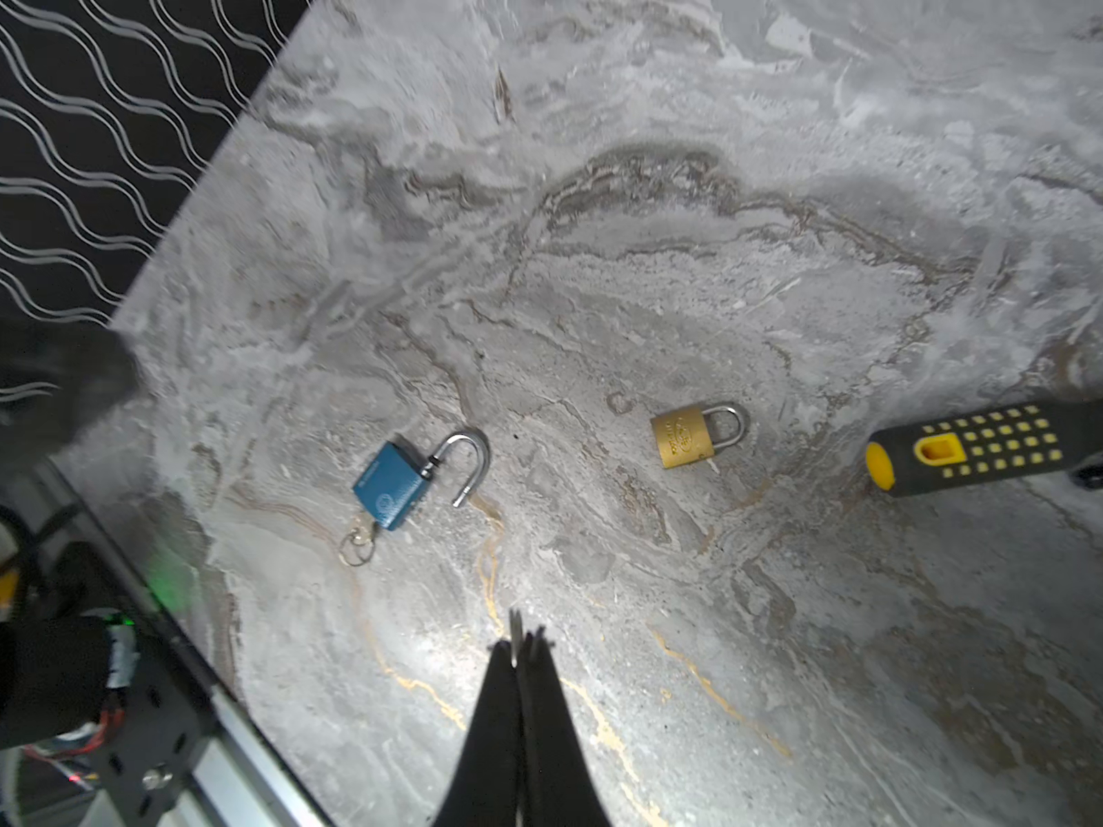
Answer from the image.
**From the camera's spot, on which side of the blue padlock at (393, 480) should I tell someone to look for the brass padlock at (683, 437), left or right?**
right

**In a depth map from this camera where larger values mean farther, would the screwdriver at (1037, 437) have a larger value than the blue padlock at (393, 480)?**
no

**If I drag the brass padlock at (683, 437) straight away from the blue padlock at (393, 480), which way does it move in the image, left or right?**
right

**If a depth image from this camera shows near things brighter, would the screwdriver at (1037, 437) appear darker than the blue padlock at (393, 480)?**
no

